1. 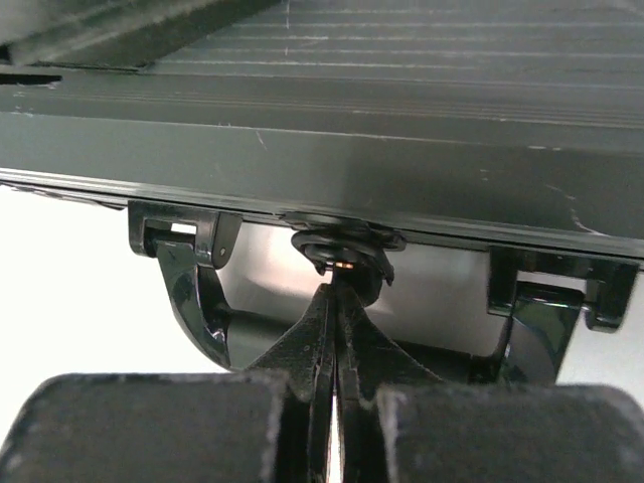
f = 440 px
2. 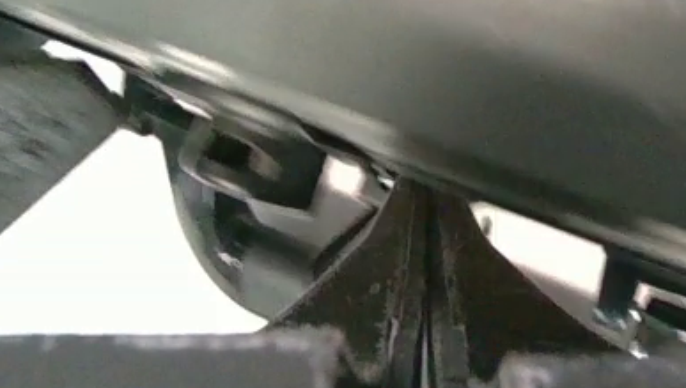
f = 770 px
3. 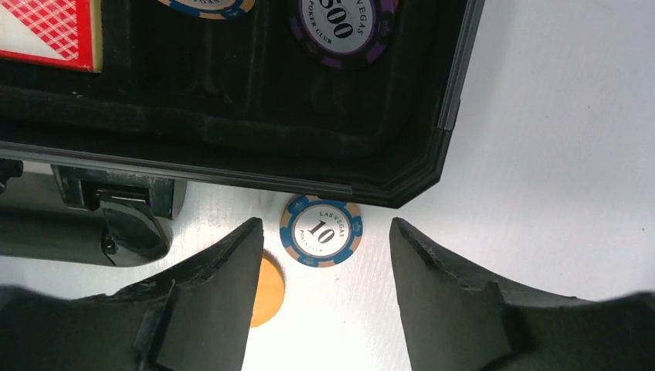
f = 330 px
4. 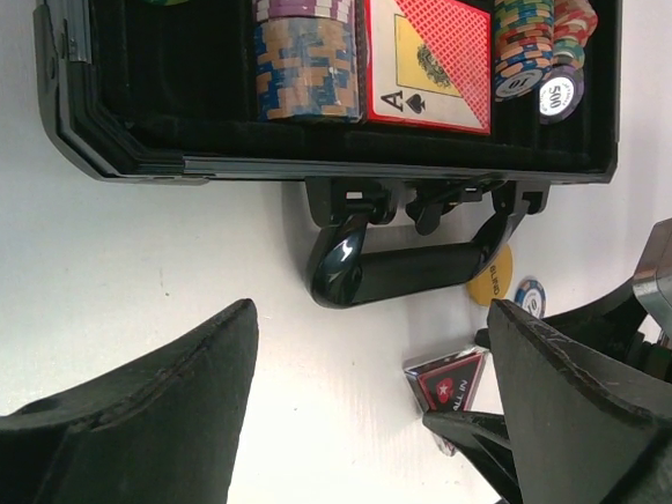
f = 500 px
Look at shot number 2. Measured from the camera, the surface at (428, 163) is 4.0 inches away.
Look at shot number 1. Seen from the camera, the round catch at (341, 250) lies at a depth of 5.0 inches.
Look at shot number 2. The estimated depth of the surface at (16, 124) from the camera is 4.2 inches.
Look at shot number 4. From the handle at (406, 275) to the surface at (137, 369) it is 6.5 inches.
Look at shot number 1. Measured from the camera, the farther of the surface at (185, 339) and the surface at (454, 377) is the surface at (185, 339).
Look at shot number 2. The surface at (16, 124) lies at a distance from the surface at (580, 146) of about 2.9 inches.
